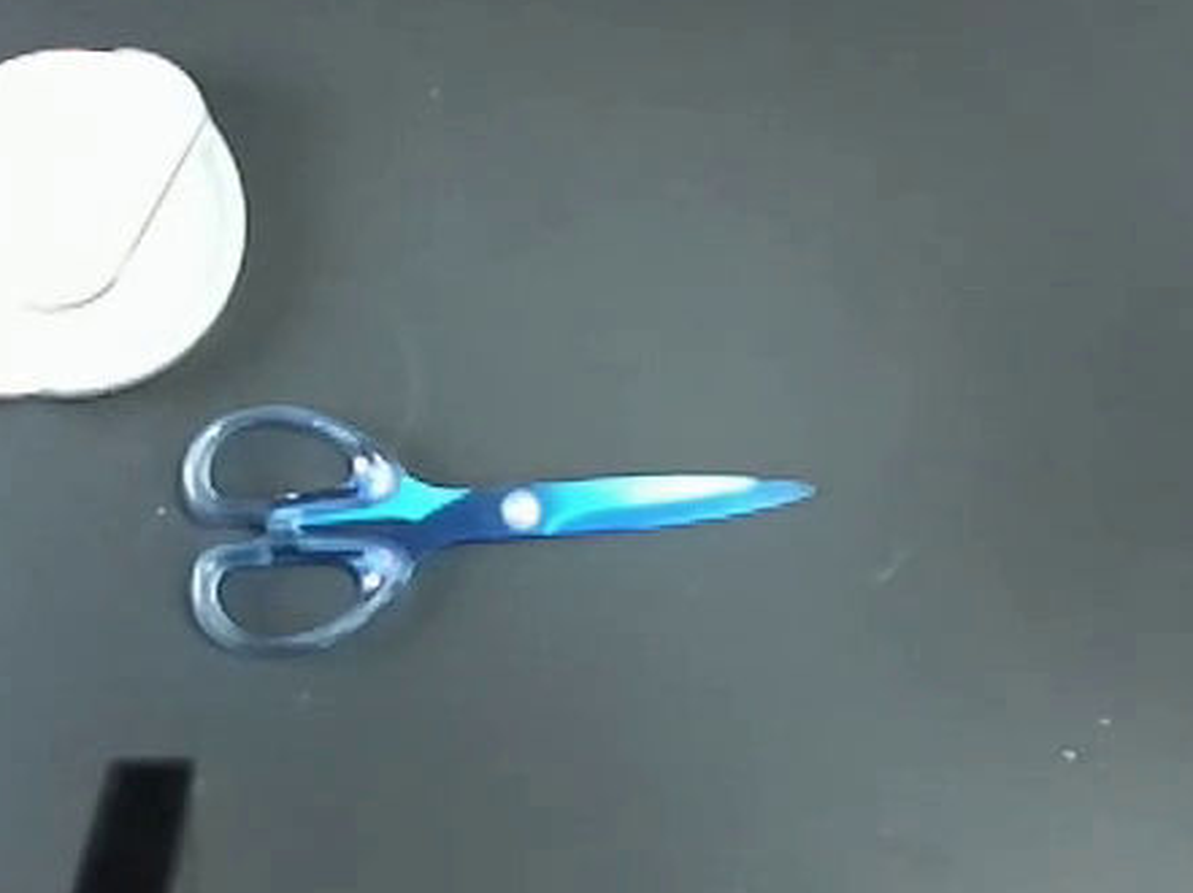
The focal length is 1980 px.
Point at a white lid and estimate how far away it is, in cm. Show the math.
Pixel: (74, 209)
Edge pixels: (64, 49), (76, 393)
Apparent size = √((76 − 64)² + (393 − 49)²) = 344 px
Real size ≈ 8.7 cm
Depth = focal length × real size ÷ apparent size = 1980 × 8.7 ÷ 344 = 50.1 cm
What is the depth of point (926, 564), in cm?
51.6
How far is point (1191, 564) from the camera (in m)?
0.519
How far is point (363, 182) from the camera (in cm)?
51.7
